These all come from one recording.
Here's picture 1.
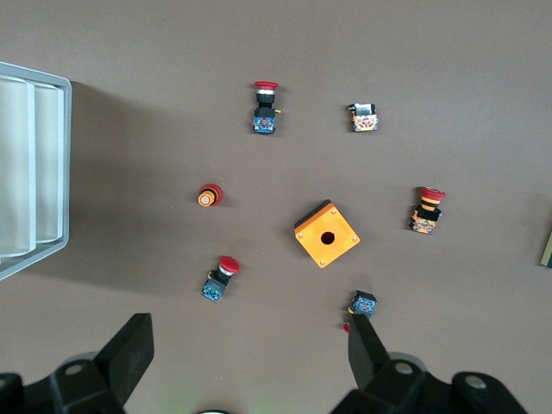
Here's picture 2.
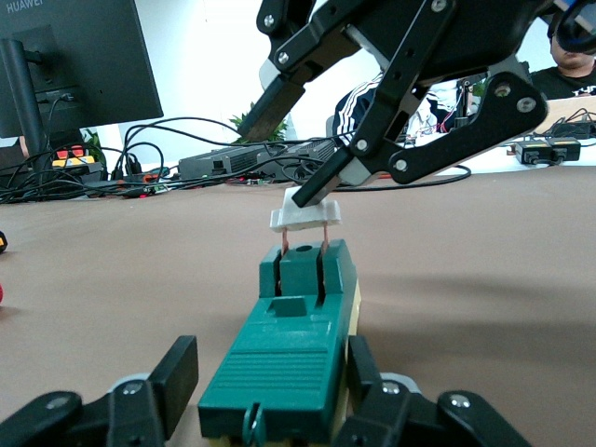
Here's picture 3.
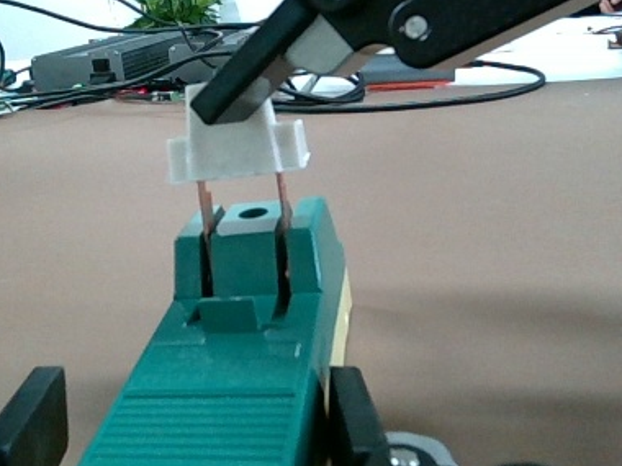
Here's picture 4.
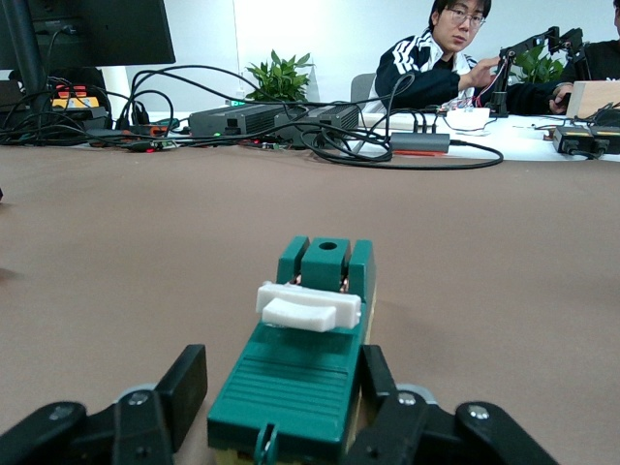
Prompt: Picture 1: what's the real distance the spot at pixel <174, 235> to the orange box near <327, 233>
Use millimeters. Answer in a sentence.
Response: I get 266 mm.

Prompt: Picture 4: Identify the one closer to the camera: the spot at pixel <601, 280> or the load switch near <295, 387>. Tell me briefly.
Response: Looks like the load switch near <295, 387>.

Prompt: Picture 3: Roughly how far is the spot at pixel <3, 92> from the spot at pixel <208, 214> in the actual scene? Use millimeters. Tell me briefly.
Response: Close to 711 mm.

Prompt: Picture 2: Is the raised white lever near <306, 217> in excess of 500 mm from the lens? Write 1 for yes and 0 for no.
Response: 0

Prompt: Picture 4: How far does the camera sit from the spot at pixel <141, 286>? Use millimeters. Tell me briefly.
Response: About 247 mm from the camera.

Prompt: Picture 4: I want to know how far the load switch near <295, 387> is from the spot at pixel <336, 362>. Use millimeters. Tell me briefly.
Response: Roughly 18 mm in a straight line.

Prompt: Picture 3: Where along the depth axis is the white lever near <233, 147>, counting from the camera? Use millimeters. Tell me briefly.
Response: Estimated at 168 mm.

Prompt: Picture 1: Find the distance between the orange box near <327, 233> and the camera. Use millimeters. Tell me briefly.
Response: 537 mm.

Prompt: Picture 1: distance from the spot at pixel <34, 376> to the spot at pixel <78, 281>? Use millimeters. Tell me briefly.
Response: About 235 mm, straight-line.

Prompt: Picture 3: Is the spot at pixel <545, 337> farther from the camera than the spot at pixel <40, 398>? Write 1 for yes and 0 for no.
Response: 1

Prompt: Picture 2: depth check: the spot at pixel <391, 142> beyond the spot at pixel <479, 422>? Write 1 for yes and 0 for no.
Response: 1

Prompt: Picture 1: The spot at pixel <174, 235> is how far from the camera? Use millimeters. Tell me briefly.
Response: Estimated at 589 mm.

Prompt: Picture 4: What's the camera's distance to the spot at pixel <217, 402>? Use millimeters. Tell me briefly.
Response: Looks like 119 mm.

